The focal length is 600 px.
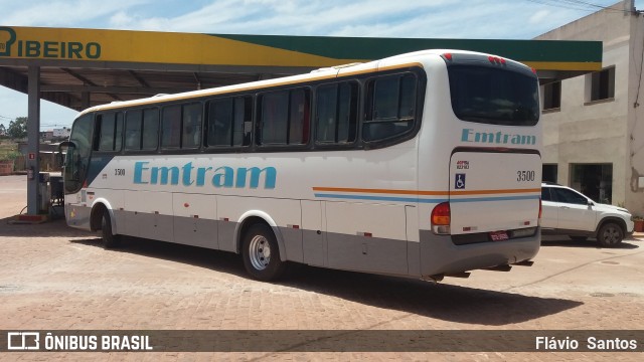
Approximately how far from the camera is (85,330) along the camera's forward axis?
6.66 meters

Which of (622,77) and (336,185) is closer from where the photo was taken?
(336,185)

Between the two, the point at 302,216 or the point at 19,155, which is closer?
the point at 302,216

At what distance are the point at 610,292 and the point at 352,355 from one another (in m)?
5.62

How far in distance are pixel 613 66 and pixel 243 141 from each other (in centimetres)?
1734

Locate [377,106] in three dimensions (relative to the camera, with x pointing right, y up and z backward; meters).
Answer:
(0.75, 1.01, -8.11)

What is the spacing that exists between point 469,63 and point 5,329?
638 cm

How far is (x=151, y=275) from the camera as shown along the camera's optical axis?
10.6 meters

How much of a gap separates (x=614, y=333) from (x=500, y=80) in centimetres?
347

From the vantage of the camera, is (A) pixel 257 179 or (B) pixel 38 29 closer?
(A) pixel 257 179

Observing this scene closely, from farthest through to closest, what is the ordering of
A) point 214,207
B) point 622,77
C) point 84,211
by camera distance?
point 622,77, point 84,211, point 214,207

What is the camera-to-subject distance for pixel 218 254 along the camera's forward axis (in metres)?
13.4

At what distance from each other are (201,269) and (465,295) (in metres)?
4.92

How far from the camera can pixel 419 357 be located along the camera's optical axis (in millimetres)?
5859

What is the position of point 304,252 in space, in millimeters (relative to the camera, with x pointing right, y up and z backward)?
(-264, -1079, -9008)

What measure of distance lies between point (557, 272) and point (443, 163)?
572cm

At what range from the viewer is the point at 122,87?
20.5 meters

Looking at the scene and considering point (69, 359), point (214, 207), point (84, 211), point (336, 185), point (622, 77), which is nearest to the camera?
point (69, 359)

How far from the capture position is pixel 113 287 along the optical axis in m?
9.30

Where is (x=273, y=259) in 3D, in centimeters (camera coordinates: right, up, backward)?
(-78, -126, -958)

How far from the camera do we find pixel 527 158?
331 inches

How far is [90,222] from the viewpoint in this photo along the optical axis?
14.1m

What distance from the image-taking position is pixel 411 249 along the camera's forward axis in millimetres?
7531
